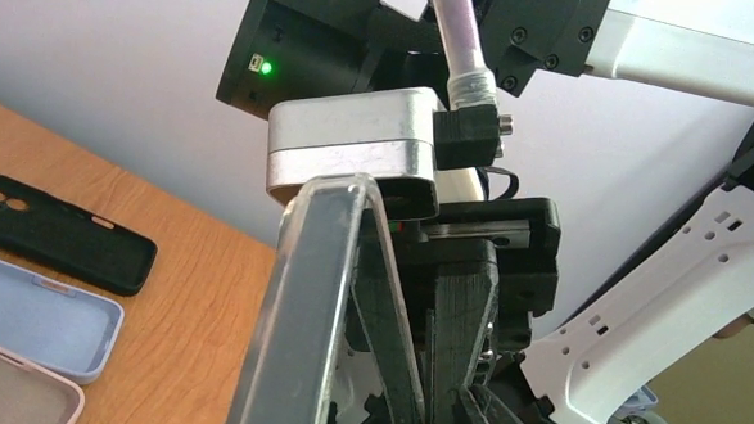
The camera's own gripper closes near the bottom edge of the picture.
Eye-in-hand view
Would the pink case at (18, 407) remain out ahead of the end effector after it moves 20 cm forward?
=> no
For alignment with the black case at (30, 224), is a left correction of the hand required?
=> yes
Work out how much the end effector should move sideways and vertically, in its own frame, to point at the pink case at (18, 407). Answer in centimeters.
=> To line the gripper up with the pink case at (18, 407) in its own frame, it should move 20.6 cm to the left and 14.2 cm down.
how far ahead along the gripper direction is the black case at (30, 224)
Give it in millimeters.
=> 297 mm more.
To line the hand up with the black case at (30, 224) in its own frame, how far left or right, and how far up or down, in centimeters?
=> The in-plane displacement from the gripper axis to the black case at (30, 224) amounts to 28.0 cm to the left and 9.2 cm down.
